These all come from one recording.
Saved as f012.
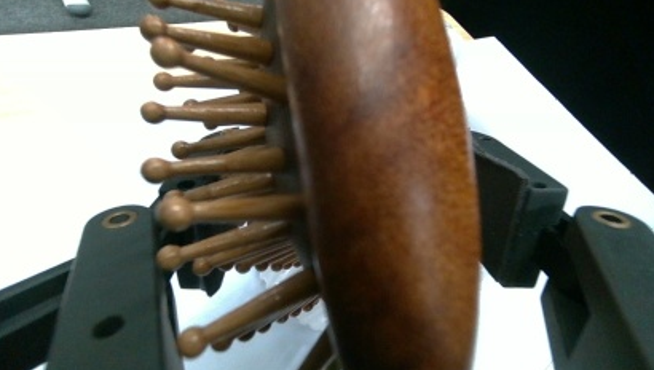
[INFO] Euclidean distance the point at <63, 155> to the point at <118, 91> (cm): 7.7
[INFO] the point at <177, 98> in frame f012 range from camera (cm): 25.6
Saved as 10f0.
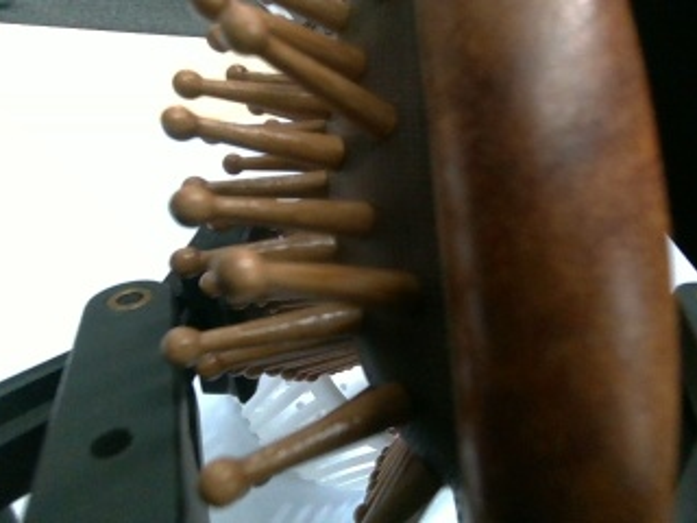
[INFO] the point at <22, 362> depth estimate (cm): 17.4
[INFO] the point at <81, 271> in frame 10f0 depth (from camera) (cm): 20.0
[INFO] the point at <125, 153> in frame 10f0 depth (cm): 23.9
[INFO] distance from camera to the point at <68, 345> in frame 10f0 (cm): 18.3
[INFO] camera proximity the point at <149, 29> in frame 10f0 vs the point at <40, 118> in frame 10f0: point at <40, 118> in frame 10f0
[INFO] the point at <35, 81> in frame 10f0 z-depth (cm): 26.0
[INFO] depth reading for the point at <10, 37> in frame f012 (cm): 25.2
